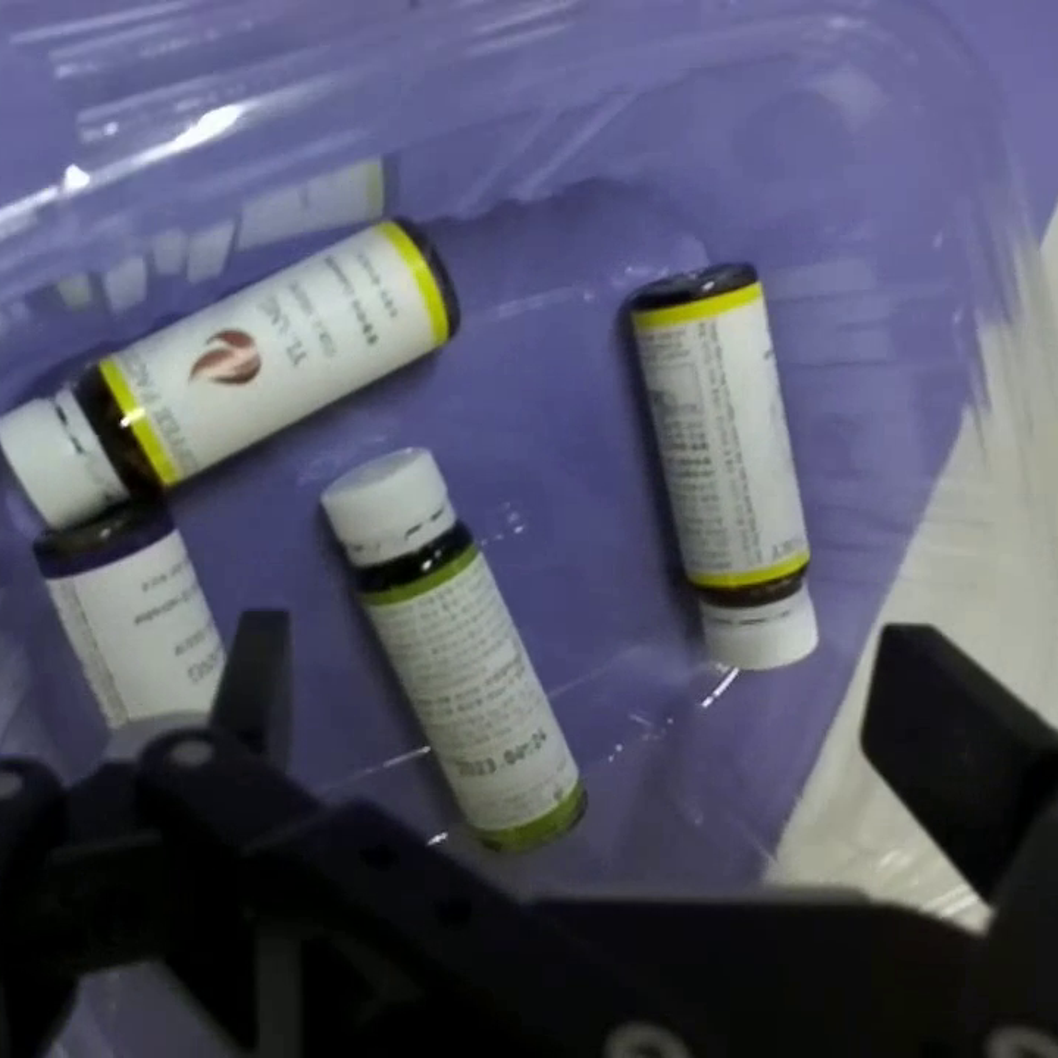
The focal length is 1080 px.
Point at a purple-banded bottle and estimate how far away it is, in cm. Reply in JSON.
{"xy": [134, 619], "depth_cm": 18.1}
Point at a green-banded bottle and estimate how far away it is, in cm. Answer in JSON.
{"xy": [473, 678], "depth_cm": 19.7}
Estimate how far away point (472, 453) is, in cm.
21.7
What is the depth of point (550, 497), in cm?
22.3
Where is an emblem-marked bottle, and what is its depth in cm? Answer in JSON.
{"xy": [276, 353], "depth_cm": 18.0}
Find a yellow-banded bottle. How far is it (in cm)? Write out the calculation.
Pixel: (725, 457)
Opposite edges: (691, 278), (762, 670)
Span in pixels = √((762 − 691)² + (670 − 278)²) = 398 px
True span ≈ 8.0 cm
Depth = focal length × true span / span in pixels = 1080 × 8.0 / 398 = 21.7 cm
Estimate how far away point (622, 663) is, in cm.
23.3
